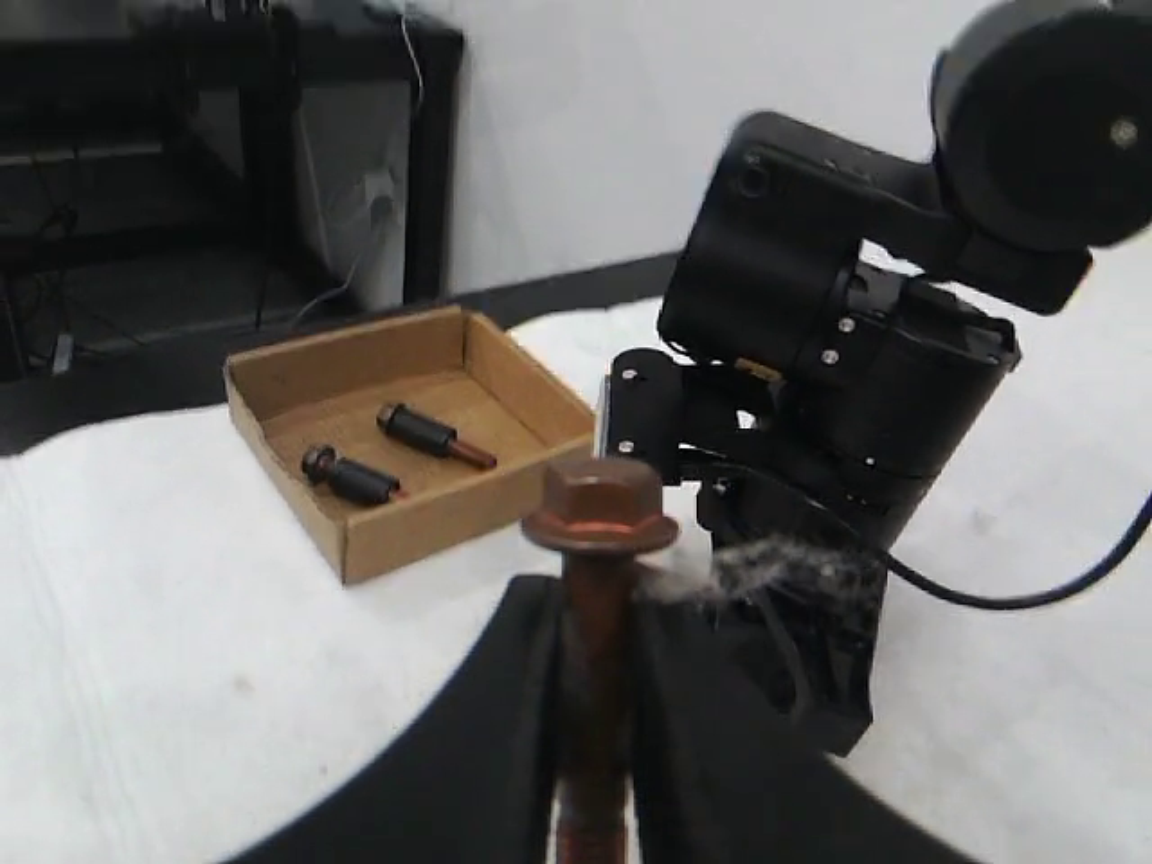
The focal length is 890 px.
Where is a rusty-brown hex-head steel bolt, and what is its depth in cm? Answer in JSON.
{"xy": [594, 522], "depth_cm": 10.6}
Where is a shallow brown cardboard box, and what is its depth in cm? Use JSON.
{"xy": [452, 519], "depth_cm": 43.7}
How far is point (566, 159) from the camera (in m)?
1.26
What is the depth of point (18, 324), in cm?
160.8
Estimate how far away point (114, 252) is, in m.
2.04
